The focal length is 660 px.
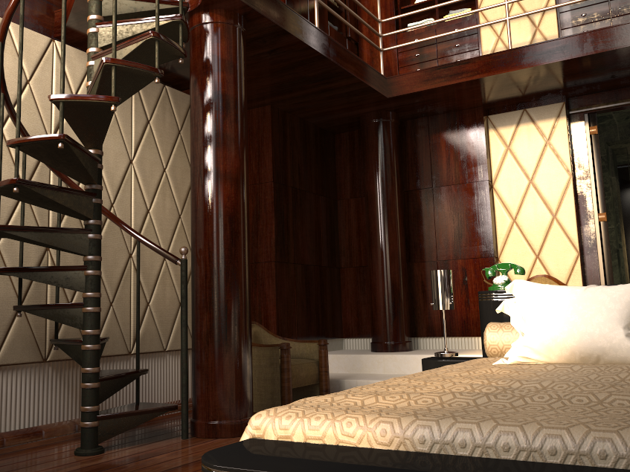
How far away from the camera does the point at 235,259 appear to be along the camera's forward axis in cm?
334

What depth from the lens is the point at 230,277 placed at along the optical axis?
331 centimetres

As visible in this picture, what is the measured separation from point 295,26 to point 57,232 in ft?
6.15

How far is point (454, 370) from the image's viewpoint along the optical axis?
2.17 meters

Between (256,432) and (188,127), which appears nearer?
(256,432)

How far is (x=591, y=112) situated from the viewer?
5.15 m

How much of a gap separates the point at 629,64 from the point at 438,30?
172 cm

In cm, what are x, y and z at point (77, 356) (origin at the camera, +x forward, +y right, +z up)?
(301, -109, -55)

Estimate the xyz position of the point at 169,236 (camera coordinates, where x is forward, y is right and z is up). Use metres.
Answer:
(4.29, -0.95, 0.00)

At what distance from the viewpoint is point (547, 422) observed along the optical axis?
3.73ft

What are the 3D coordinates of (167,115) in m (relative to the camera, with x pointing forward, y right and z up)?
(4.38, -0.99, 0.81)

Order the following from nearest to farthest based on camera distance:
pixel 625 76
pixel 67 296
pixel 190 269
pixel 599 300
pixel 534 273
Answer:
pixel 599 300 < pixel 67 296 < pixel 190 269 < pixel 625 76 < pixel 534 273

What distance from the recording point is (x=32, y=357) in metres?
3.32

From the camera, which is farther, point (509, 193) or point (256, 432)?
point (509, 193)

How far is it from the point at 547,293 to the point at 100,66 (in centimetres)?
201

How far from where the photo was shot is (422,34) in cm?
581

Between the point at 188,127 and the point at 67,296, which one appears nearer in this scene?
the point at 67,296

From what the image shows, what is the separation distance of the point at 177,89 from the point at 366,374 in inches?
96.8

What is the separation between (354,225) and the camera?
5801 mm

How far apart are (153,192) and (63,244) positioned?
131cm

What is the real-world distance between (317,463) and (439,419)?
0.82 feet

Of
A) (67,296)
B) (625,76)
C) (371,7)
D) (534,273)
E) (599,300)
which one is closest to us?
(599,300)

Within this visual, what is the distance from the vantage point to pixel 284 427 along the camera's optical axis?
1326 mm
